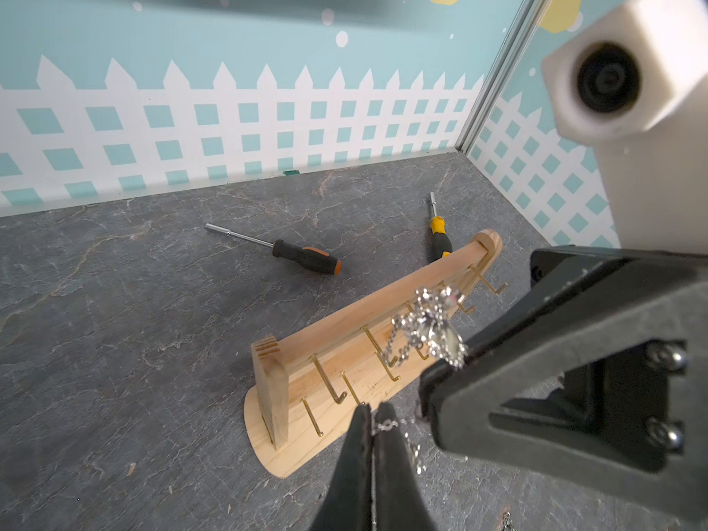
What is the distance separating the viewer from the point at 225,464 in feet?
0.962

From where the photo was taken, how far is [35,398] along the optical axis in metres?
0.297

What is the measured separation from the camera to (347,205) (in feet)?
1.767

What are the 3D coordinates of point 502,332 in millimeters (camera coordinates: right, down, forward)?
(46, 19, 88)

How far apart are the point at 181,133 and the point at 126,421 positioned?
0.363 meters

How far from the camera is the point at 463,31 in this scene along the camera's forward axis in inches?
21.84

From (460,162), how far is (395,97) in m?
0.229

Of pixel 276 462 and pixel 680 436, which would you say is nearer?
pixel 680 436

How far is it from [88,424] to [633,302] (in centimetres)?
40.3

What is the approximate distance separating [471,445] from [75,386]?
38.1 cm

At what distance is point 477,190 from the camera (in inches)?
25.82

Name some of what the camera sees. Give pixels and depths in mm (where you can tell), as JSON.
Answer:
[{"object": "black-and-orange screwdriver", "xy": [307, 257], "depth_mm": 419}, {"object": "yellow-handled screwdriver", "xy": [440, 232], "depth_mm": 518}, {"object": "silver necklace", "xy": [429, 328]}]

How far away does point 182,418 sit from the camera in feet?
1.010

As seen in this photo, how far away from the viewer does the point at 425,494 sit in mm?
308

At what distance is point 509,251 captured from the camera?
0.559 metres

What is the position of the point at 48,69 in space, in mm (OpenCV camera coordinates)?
(-339, -204, 348)

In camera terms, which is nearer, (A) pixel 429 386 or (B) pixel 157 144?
(A) pixel 429 386

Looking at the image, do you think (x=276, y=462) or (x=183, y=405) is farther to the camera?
(x=183, y=405)
